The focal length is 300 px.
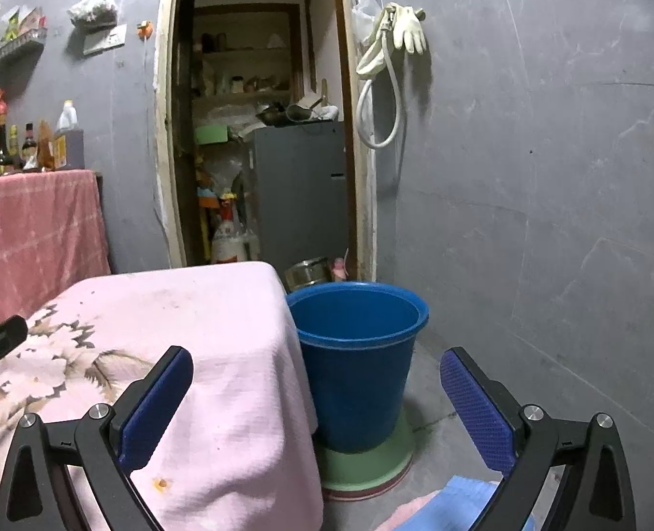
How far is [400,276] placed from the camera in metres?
1.18

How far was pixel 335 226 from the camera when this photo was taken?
150.8 cm

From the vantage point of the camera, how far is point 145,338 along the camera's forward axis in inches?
11.81

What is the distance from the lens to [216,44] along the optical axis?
172.4 cm

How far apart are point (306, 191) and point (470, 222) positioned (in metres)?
0.85

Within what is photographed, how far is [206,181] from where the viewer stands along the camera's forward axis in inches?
71.42

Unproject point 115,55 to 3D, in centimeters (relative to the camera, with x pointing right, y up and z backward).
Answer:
(-71.9, 72.5, -62.8)

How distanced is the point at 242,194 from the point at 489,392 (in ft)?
6.16

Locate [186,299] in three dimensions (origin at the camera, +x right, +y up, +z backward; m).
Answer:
(-0.212, -0.053, -0.415)

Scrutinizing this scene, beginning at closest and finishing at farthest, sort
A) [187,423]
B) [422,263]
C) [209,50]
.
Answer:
1. [187,423]
2. [422,263]
3. [209,50]

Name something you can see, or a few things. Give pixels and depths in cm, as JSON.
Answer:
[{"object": "blue bucket", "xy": [357, 365], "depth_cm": 42.2}]

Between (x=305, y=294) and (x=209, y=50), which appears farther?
(x=209, y=50)

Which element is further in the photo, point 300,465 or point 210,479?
point 300,465

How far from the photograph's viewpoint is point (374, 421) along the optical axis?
0.49 m

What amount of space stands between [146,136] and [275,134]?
63.0 cm

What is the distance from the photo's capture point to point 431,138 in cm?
84.8

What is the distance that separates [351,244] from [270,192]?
0.45 m

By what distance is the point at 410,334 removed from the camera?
0.42m
